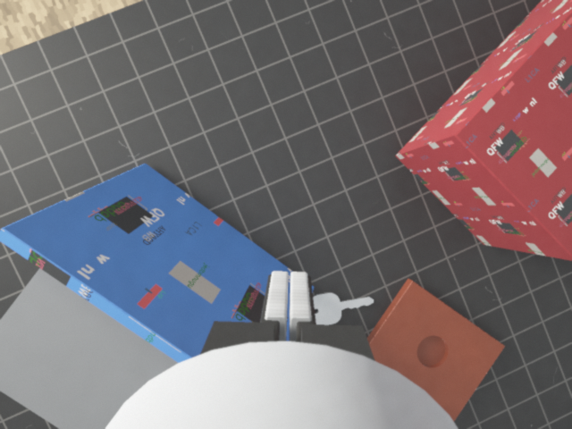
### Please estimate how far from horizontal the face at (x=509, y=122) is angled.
About 0°.

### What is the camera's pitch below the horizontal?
About 85°.

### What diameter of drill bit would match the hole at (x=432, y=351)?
About 0.03 m.

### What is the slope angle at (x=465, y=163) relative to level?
About 90°.

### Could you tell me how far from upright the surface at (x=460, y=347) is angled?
About 90°.

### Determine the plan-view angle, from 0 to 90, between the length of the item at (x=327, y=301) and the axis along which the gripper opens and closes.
About 10°.

